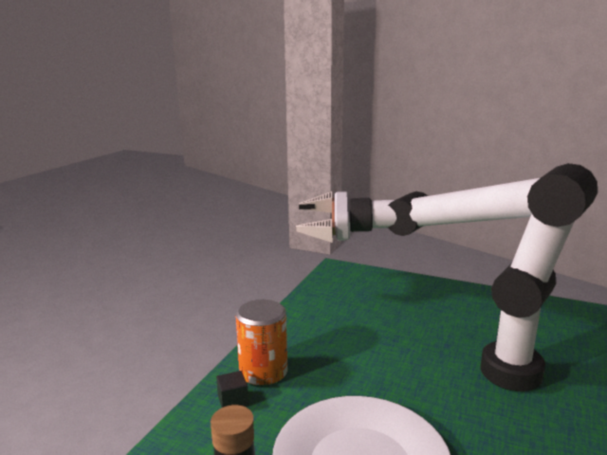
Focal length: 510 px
The real-world distance between the block seen at (232,390) and the can seen at (262,341) is approximately 3.0 inches.
In the real scene, the point at (100,399) and the point at (297,437) are separated by 62.4 inches, point to point.
From where the picture was taken, the can seen at (262,341) is about 28.7 inches away.
Between the block seen at (232,390) and the point at (348,269), the one that lies farther from the camera is the point at (348,269).
Measured from the camera, the point at (512,335) is 28.8 inches away.
